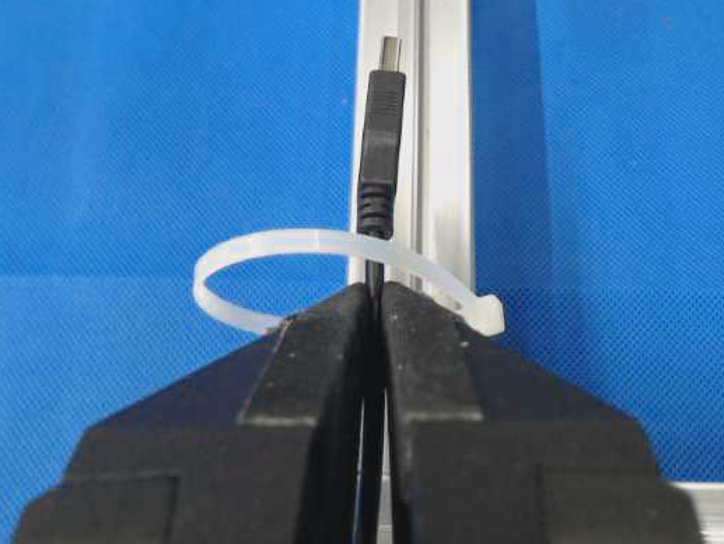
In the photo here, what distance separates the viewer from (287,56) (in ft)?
0.90

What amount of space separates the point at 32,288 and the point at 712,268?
180 mm

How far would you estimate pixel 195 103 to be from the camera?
0.27m

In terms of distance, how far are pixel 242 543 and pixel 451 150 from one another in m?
0.17

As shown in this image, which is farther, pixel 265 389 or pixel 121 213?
pixel 121 213

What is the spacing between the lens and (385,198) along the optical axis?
162 mm

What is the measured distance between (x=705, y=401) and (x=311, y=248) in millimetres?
120

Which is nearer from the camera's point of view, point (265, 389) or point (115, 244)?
point (265, 389)

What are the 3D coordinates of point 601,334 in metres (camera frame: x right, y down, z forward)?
(0.061, 0.016, 0.232)

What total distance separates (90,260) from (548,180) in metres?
0.13

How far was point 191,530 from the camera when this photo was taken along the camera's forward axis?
66mm

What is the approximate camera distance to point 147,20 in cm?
28.5

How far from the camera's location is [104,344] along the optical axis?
0.24 m

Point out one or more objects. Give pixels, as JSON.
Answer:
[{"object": "wire", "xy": [380, 136]}]

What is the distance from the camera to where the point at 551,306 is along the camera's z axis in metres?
0.24

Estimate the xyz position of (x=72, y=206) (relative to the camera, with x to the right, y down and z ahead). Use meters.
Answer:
(-0.081, -0.018, 0.256)

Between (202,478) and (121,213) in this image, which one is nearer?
(202,478)

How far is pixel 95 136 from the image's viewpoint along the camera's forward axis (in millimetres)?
266
